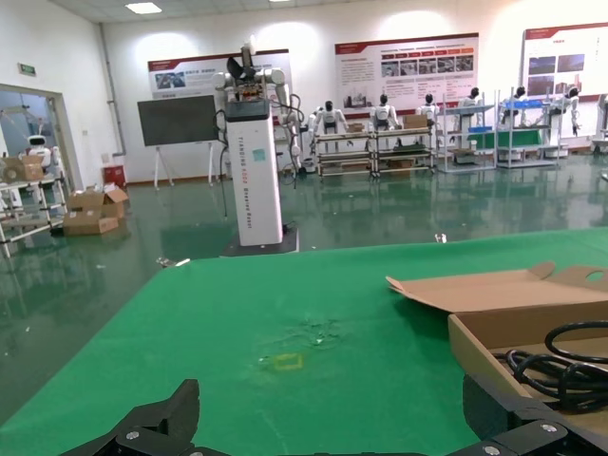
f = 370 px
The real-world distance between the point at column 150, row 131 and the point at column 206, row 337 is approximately 6.62 m.
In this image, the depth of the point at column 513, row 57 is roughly 6.31 m.
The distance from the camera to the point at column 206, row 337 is 0.60 m.
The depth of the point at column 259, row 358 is 0.53 m.
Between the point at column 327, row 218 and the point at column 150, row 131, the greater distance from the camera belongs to the point at column 150, row 131.
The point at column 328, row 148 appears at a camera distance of 6.08 m.
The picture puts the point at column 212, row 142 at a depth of 6.56 m.
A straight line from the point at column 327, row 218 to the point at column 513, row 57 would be 4.94 m long.
